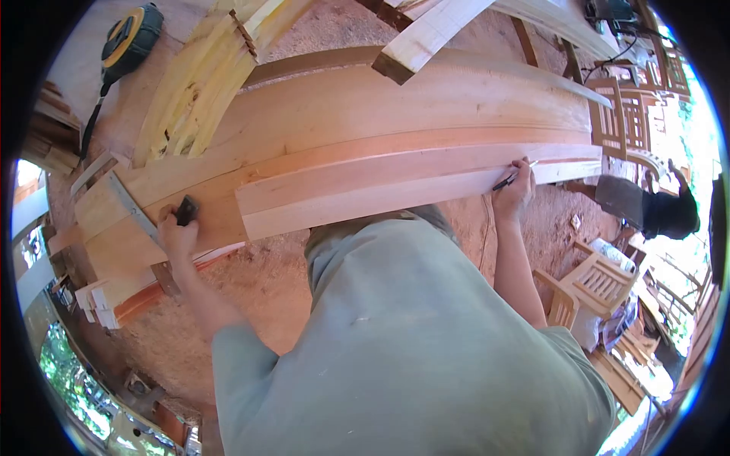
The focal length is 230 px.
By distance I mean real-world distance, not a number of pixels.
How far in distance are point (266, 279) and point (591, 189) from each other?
2.52m

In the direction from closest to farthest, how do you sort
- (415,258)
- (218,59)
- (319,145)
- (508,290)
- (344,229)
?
(218,59), (415,258), (508,290), (319,145), (344,229)

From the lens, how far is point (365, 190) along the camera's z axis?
41.1cm

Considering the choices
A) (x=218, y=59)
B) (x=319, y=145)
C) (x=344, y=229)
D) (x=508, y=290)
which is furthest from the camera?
(x=344, y=229)

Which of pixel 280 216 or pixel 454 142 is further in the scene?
pixel 454 142

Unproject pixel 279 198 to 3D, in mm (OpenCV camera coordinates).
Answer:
(-161, -56, 387)

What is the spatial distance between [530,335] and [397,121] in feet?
1.38

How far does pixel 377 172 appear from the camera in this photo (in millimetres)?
401

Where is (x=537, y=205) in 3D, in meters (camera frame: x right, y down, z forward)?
(1.344, -0.198, 1.537)

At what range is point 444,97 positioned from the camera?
1.372ft

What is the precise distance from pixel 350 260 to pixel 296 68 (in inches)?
14.73

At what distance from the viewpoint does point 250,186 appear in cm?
36.9

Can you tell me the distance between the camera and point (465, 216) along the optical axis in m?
1.45

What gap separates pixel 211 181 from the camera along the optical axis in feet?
1.28

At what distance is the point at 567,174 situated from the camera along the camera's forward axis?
1.552ft

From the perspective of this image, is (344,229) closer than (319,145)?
No

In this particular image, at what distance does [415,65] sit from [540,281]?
7.427 ft

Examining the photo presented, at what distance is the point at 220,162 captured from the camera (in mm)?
383

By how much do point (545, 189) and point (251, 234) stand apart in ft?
6.34

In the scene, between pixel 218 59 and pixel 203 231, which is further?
pixel 203 231

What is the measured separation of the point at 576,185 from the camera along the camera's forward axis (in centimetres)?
138.3

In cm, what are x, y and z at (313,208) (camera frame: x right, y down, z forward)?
(-10.2, -3.8, 40.7)

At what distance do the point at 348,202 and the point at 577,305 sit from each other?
1.89m
